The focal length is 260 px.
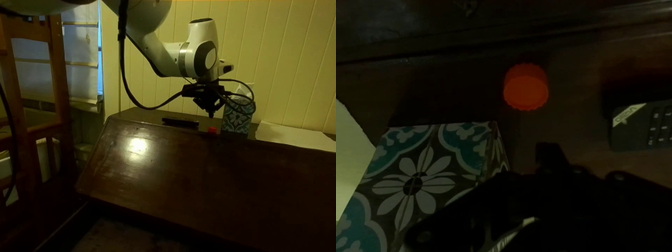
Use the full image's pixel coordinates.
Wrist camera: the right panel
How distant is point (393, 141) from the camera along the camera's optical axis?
0.237m

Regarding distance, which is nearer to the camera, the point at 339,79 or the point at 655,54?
the point at 655,54

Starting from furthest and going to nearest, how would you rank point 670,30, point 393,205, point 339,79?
point 339,79, point 393,205, point 670,30

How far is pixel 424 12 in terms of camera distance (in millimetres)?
166

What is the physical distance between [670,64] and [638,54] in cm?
2.5

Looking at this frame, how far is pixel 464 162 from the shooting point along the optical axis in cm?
20.6

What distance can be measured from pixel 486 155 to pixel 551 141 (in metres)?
0.075

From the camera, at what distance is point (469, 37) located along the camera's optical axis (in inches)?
6.93

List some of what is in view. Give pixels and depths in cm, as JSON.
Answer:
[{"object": "remote", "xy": [662, 122], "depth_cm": 17.6}, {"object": "patterned box", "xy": [417, 182], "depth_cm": 19.9}]

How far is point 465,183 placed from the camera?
192 mm

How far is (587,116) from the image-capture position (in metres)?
0.221

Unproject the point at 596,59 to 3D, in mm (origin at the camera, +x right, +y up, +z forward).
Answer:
(65, 46, 180)

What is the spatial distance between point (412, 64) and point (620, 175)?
0.162 m

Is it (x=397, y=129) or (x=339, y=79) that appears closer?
(x=339, y=79)

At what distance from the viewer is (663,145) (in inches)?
7.53

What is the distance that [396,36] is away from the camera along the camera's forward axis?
0.180 meters

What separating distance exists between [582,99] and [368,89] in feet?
0.590

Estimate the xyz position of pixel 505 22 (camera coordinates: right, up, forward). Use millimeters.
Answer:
(1, 67, 166)
